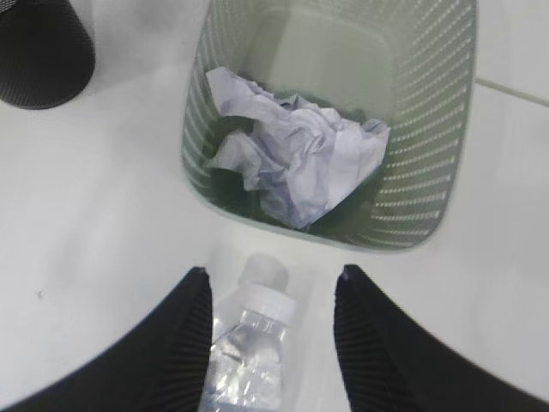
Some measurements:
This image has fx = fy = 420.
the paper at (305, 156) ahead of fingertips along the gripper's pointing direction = 5.4 in.
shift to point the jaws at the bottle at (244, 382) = Left by 0.6 in / down by 4.8 in.
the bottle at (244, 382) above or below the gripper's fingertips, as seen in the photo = Below.
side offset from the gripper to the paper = Right by 0.9 in.
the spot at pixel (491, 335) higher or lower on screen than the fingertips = Lower.
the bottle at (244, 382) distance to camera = 9.3 in.
